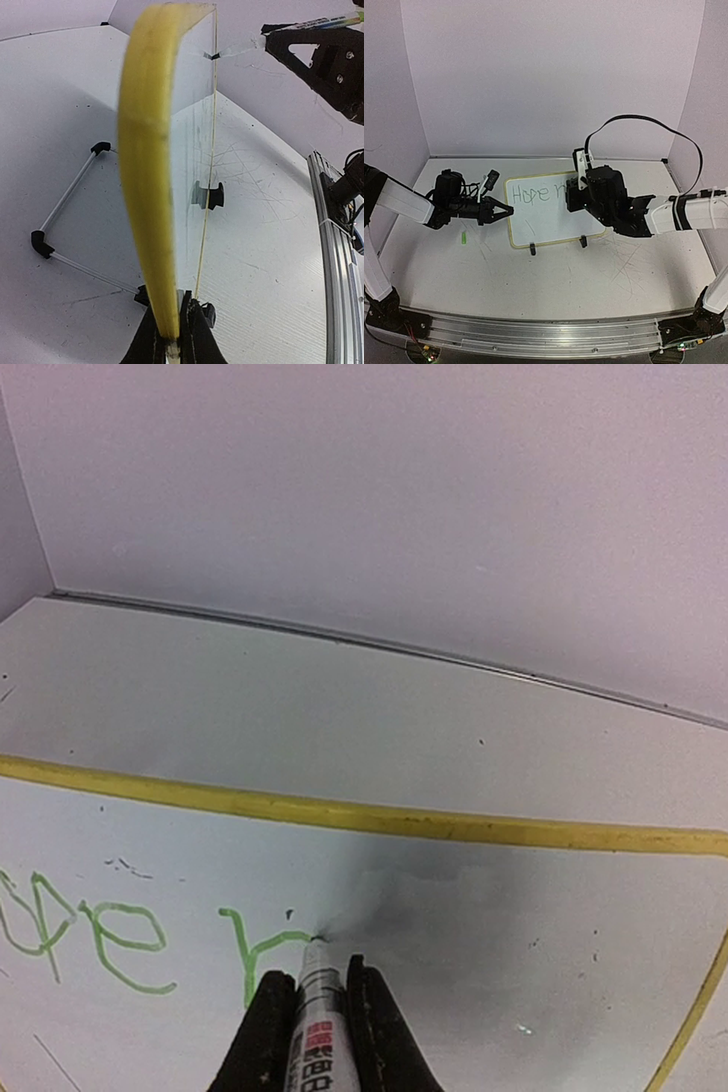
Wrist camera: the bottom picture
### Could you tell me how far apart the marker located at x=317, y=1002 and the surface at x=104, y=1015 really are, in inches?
5.4 inches

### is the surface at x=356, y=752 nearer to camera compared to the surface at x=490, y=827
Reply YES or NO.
NO

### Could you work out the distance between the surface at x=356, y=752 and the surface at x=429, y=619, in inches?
7.6 inches

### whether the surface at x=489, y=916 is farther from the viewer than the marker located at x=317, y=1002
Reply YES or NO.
YES

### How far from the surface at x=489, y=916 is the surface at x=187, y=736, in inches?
14.3 inches

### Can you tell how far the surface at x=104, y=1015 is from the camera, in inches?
6.3 inches

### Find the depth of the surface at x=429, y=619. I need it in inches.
21.4 inches

